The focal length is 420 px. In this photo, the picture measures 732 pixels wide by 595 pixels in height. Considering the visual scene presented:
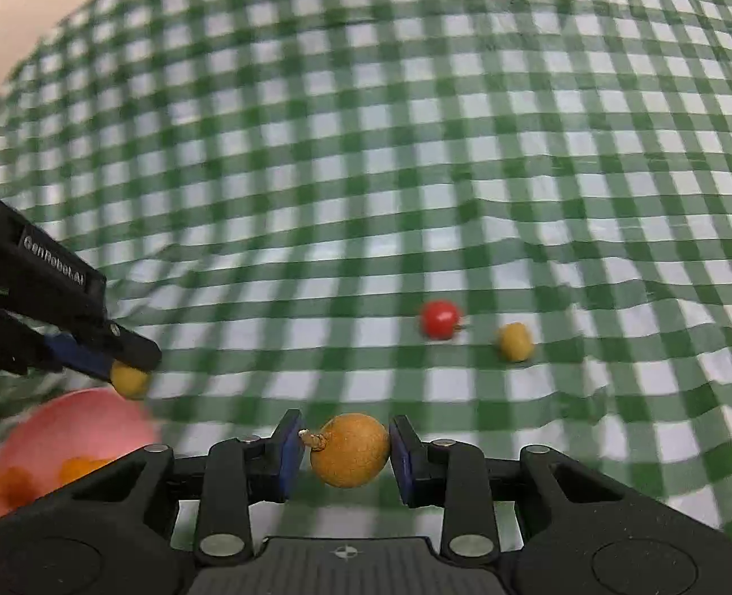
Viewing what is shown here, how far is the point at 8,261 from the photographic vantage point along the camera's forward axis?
110 mm

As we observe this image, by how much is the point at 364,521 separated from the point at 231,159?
17.79 inches

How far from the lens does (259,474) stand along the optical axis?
0.088m

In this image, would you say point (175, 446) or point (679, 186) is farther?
point (679, 186)

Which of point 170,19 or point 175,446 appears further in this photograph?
point 170,19

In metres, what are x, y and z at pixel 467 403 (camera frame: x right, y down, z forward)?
(0.071, 0.074, 0.283)

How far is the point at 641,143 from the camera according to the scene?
39.0cm

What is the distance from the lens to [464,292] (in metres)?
0.368

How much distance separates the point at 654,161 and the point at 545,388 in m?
0.316

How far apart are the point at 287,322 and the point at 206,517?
0.321 m

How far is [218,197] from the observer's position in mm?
514

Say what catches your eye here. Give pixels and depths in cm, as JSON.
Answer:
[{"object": "small yellow fruit", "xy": [517, 342], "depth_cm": 29.9}, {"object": "red fruit", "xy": [440, 319], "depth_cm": 32.6}, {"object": "larger orange-yellow fruit", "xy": [351, 449], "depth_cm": 12.2}, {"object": "pink bowl", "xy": [69, 426], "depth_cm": 29.7}]

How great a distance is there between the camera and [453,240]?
1.363 ft

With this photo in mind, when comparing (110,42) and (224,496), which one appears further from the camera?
(110,42)

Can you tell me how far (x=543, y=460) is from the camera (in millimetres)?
83

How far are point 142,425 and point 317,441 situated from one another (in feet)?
0.736

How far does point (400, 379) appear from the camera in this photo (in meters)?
0.311

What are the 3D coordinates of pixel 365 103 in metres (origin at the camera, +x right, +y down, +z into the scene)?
(0.001, -0.236, 0.477)
